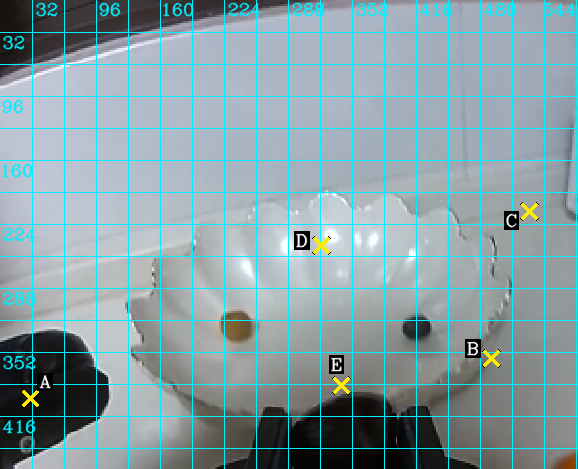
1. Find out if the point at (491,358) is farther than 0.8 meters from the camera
No.
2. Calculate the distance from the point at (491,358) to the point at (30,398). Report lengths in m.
0.329 meters
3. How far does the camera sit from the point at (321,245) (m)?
That's 0.482 meters.
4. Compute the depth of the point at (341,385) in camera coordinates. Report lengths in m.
0.351 meters or so.
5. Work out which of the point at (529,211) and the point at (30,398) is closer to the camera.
Closer: the point at (30,398)
